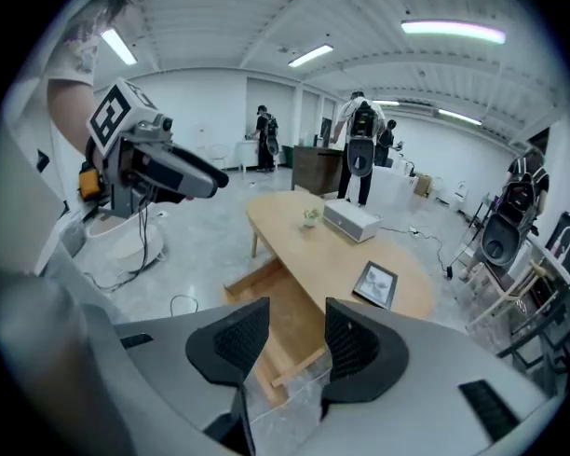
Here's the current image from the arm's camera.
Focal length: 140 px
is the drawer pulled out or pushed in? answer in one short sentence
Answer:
the drawer is pulled out.
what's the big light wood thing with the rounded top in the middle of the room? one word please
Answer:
table
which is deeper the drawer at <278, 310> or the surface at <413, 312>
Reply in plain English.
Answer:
The drawer at <278, 310> is farther.
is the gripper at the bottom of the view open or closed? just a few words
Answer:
it's open
